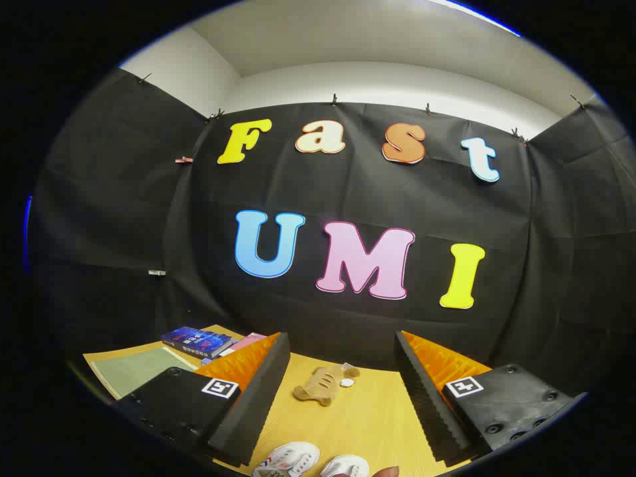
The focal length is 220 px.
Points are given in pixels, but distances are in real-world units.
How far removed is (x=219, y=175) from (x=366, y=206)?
0.80 metres

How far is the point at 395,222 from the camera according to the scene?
0.80m

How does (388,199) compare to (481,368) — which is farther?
(388,199)

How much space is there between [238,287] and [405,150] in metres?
1.02

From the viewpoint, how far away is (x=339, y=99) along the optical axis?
3.190 ft

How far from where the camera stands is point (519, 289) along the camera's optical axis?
2.076 ft

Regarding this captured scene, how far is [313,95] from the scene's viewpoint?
102.2 centimetres

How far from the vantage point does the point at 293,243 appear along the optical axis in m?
0.88

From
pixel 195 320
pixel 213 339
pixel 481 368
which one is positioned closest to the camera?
pixel 481 368

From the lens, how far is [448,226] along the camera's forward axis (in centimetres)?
75.0

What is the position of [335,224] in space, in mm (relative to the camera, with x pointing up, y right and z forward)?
(64, 68, 848)

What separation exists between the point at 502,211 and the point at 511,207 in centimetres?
6.7

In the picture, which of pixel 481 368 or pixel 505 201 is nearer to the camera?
pixel 481 368

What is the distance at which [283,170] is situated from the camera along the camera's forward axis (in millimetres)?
943

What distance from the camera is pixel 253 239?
0.93 meters

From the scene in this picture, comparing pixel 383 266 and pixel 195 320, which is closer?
pixel 383 266

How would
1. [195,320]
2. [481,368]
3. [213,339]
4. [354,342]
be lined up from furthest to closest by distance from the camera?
1. [195,320]
2. [354,342]
3. [213,339]
4. [481,368]

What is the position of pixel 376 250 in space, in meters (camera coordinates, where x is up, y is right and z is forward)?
(-0.053, 0.221, 0.802)

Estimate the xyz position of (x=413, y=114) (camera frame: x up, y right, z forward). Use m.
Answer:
(0.718, 0.439, 0.834)

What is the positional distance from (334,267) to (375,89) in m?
1.14

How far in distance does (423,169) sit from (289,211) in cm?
59.8

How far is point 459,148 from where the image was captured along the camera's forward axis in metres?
0.76

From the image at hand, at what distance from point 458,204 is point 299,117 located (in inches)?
35.82
